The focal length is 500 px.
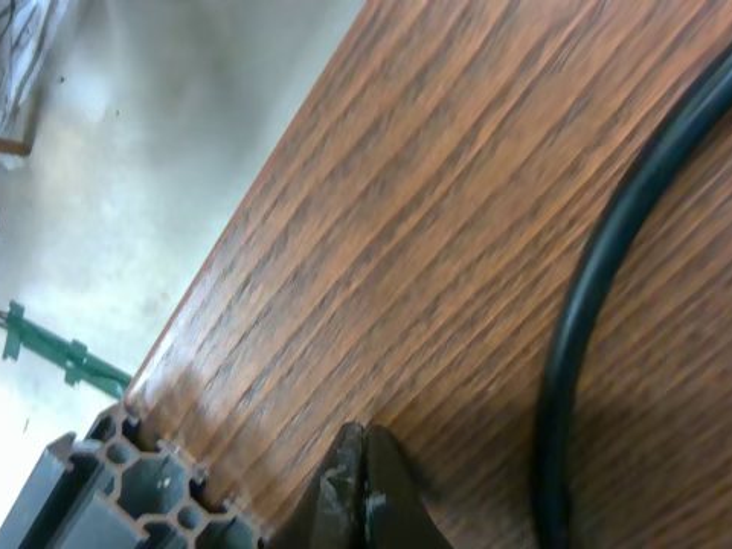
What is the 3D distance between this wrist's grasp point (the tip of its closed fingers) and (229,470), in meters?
0.04

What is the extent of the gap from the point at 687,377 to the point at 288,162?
0.256 feet

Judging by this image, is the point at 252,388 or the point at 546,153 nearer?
the point at 546,153

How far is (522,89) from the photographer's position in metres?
0.08

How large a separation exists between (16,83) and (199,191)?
1.220 feet

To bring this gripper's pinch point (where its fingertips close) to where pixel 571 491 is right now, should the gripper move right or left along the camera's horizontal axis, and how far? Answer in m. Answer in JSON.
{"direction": "right", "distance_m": 0.037}

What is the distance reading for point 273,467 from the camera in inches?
4.20

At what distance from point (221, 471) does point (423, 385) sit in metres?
0.05

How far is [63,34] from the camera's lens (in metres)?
0.74

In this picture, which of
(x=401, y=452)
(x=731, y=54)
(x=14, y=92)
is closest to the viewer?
(x=731, y=54)

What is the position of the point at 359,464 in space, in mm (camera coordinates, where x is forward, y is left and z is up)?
(76, 1, -29)

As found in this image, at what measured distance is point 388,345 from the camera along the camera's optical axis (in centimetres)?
9.4

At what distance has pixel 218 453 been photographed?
11.1cm

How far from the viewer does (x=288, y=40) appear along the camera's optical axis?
623 millimetres

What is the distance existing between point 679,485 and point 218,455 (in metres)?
0.09

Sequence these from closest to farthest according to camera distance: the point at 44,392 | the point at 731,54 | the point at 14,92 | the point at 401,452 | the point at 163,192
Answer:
the point at 731,54
the point at 401,452
the point at 163,192
the point at 14,92
the point at 44,392

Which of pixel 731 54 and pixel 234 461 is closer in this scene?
pixel 731 54

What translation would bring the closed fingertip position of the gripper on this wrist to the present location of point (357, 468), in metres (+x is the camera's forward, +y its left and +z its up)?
(-0.021, 0.002, 0.005)

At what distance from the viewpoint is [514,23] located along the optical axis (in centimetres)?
7.7

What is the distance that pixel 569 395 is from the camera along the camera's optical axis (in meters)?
0.08

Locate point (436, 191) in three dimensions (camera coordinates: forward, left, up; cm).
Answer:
(8.6, -1.2, 1.4)

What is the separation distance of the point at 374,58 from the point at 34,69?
0.90 metres

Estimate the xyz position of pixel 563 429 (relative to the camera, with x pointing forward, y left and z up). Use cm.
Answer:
(8.4, -3.4, -2.7)

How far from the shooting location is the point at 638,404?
0.271 feet

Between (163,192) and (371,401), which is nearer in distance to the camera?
(371,401)

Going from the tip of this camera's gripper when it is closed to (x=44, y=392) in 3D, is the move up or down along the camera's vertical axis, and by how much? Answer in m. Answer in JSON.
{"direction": "down", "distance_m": 0.178}
